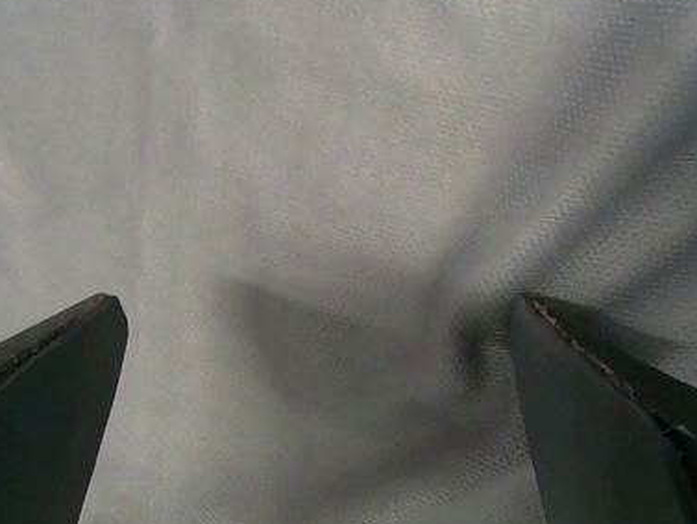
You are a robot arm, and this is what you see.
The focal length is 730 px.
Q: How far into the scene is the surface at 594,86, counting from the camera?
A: approximately 13.0 centimeters
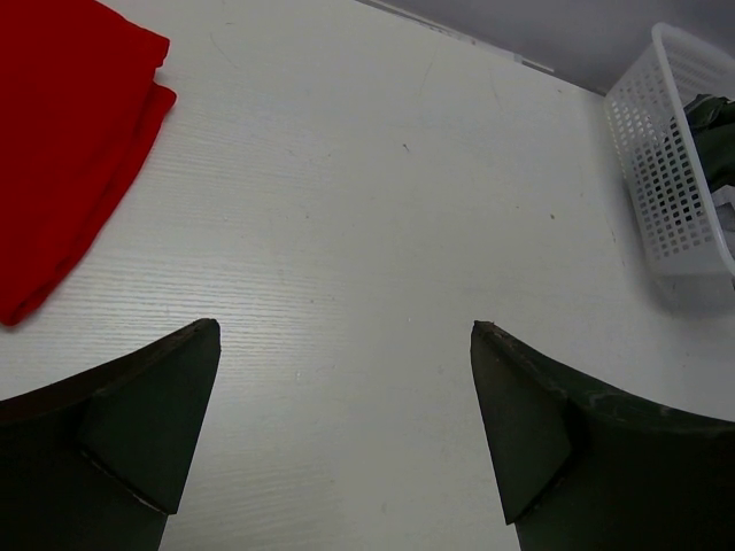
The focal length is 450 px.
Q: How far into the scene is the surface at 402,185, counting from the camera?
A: approximately 44.1 centimeters
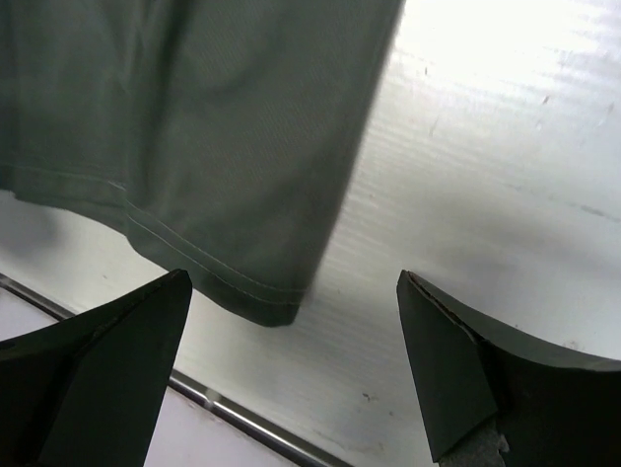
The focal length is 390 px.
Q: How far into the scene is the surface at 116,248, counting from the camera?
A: approximately 20.7 centimeters
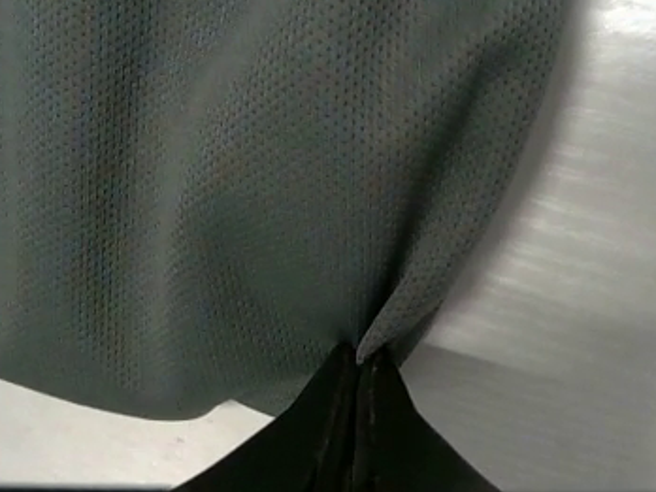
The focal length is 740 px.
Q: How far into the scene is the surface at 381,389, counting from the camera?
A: approximately 11.4 centimeters
